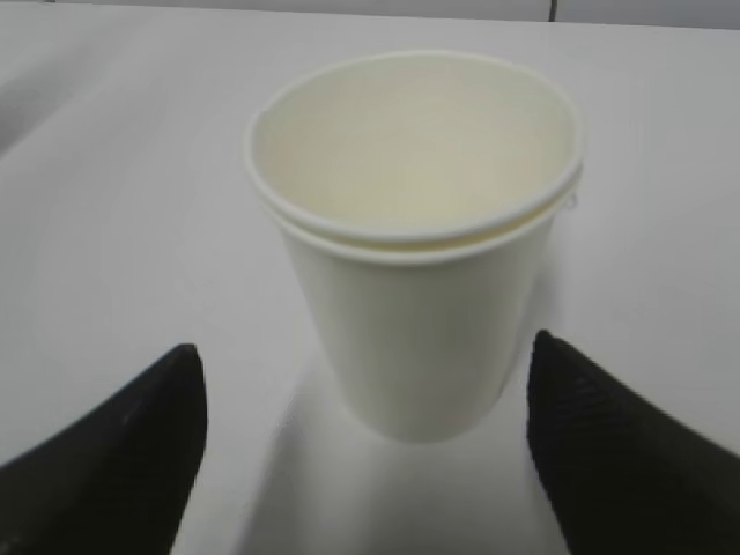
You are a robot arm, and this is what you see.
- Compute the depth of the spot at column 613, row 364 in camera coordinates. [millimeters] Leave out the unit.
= 179
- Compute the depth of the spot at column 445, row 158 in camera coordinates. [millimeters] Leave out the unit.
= 157
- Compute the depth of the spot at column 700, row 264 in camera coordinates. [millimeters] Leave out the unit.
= 206
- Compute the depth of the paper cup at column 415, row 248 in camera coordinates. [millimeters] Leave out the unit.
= 101
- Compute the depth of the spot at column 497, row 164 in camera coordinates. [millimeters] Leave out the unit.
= 147
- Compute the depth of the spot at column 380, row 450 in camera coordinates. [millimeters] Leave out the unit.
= 164
